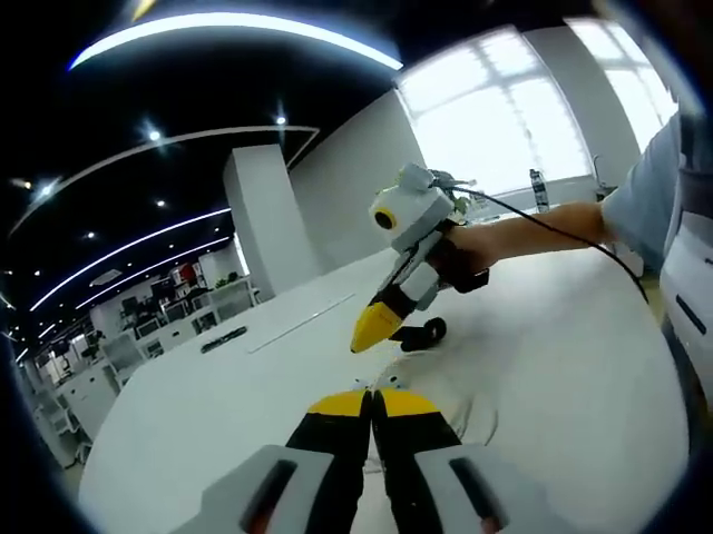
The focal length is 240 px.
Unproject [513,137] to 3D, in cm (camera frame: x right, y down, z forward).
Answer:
(130.4, -129.7, 153.5)

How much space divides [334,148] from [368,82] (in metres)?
1.055

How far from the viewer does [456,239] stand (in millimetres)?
225

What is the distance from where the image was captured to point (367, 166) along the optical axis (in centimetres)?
262.5

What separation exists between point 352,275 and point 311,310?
0.364 meters

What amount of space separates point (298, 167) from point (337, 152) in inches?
37.57

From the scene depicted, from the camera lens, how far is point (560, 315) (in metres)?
0.180

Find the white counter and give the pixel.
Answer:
(579, 356)

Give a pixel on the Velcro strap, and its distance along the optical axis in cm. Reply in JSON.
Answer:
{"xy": [423, 332], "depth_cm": 24.8}

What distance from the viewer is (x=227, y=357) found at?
16.03 inches

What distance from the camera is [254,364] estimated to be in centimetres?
33.3

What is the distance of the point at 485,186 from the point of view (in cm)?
191.4

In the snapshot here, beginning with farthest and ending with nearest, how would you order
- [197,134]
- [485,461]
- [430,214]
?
[197,134]
[430,214]
[485,461]

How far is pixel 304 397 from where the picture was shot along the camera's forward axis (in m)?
0.211

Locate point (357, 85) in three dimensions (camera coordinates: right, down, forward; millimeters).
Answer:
(-130, -2256, 2017)

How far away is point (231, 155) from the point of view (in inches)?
91.88

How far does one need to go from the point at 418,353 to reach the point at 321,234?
3.540 meters

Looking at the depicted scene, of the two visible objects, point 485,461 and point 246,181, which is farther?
point 246,181

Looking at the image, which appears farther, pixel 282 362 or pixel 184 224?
pixel 184 224

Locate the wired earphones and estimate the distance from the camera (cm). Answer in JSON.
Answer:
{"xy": [466, 409], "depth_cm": 13.3}
